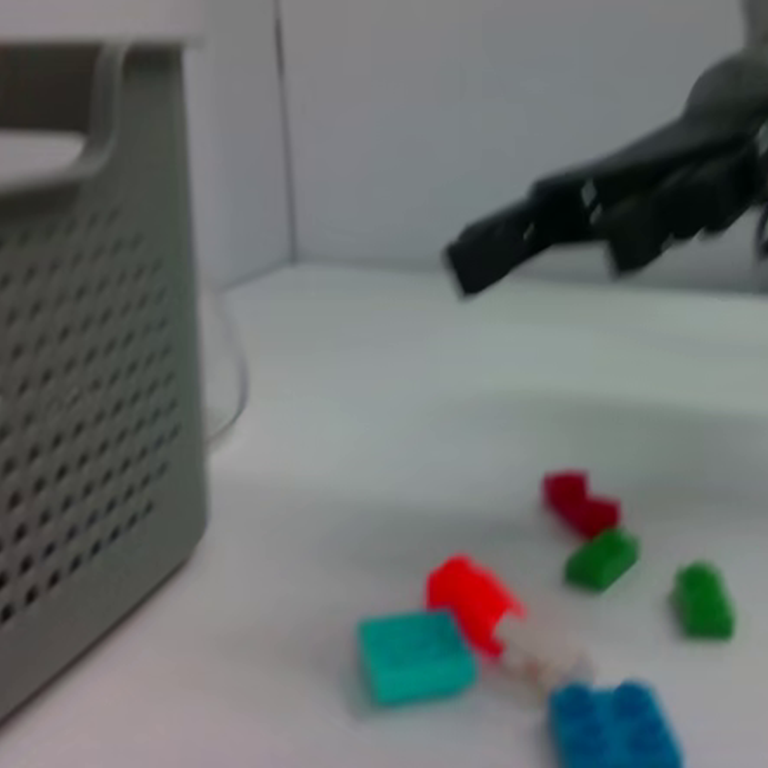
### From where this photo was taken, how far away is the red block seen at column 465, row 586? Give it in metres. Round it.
Relative to the camera, the red block seen at column 465, row 586 sits at a depth of 0.35 metres.

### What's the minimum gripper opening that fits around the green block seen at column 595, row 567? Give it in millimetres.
The green block seen at column 595, row 567 measures 17 millimetres across.

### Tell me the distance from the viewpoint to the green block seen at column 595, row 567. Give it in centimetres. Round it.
In this image, the depth of the green block seen at column 595, row 567 is roughly 38 centimetres.

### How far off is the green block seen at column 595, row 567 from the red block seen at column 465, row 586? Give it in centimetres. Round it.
From the red block seen at column 465, row 586 to the green block seen at column 595, row 567 it is 6 centimetres.

